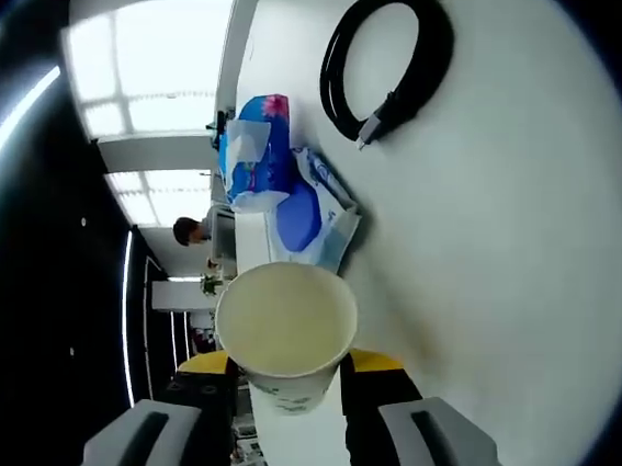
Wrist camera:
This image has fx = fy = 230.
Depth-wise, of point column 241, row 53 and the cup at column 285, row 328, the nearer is the cup at column 285, row 328.
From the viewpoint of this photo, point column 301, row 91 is 10.8 inches away.
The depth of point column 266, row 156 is 9.7 inches.
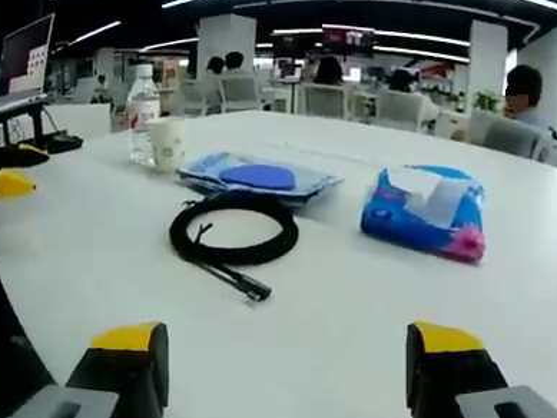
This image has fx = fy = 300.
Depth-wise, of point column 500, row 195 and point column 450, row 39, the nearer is point column 500, row 195.
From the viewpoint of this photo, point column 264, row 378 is 6.0 inches away.
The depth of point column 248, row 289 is 8.8 inches.
